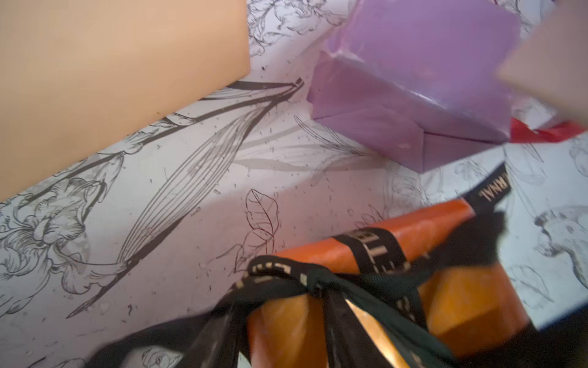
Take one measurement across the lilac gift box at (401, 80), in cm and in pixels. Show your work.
Real size ≈ 14.2 cm
Endpoints: (314, 72), (509, 91)
Size in pixels = √((509 - 314)² + (91 - 72)²) = 196 px
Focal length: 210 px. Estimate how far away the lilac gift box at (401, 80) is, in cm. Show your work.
Depth = focal length · real size / size in pixels = 210 · 14.2 / 196 = 15.2 cm
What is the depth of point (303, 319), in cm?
8.4
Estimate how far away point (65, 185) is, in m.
0.171
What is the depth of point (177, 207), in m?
0.177
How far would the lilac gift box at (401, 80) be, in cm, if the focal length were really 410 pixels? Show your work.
Depth = focal length · real size / size in pixels = 410 · 14.2 / 196 = 29.7 cm
